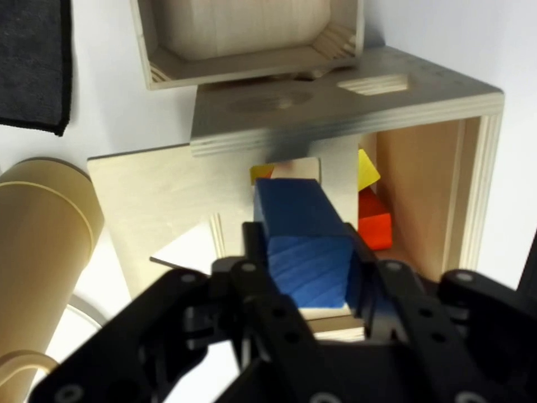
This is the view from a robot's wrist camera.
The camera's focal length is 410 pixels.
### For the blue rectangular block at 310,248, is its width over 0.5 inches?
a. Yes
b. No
a

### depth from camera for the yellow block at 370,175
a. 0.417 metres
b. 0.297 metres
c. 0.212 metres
b

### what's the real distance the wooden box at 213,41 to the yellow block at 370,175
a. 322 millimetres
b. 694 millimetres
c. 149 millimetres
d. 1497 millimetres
c

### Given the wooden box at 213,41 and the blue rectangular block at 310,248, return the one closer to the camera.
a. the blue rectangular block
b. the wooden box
a

